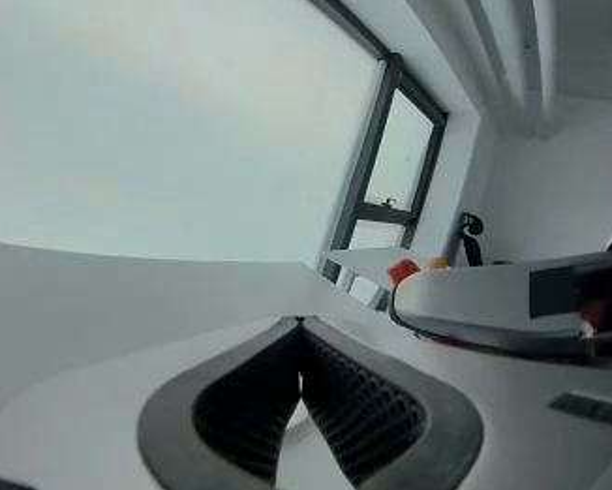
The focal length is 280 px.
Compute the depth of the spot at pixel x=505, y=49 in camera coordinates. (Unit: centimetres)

The camera is 107 centimetres from the spot at pixel x=505, y=49.

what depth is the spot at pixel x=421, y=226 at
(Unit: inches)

Roughly 80 inches from the viewpoint.

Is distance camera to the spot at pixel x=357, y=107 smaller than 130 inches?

yes

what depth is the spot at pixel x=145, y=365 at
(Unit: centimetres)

That's 30 centimetres.

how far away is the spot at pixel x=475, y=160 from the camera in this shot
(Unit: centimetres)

The spot at pixel x=475, y=160 sits about 188 centimetres away.

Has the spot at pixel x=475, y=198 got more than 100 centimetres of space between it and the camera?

yes

